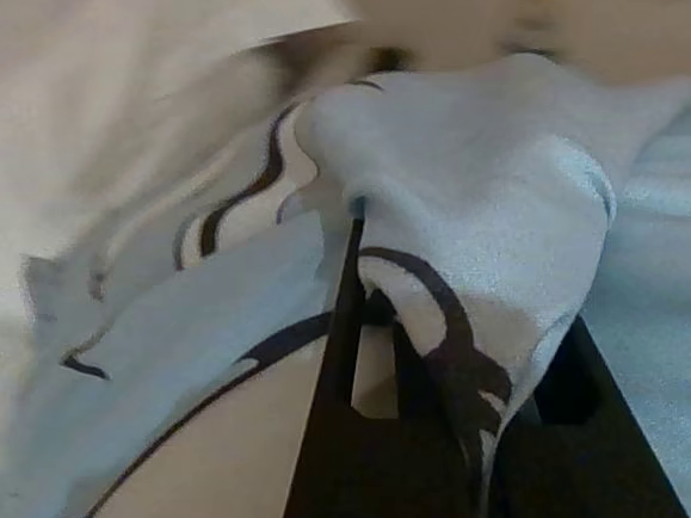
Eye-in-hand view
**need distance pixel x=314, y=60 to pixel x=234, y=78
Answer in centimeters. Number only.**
14.4

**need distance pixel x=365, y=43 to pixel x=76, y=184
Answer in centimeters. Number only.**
43.5

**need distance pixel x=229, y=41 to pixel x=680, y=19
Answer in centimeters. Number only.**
44.9

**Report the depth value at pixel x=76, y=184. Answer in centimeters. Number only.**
62.7

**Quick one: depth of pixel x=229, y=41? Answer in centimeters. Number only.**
79.6

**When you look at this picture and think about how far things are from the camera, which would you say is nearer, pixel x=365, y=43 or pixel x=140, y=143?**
pixel x=140, y=143

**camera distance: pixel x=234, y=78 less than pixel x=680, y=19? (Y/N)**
N

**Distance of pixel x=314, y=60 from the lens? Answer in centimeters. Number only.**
92.5

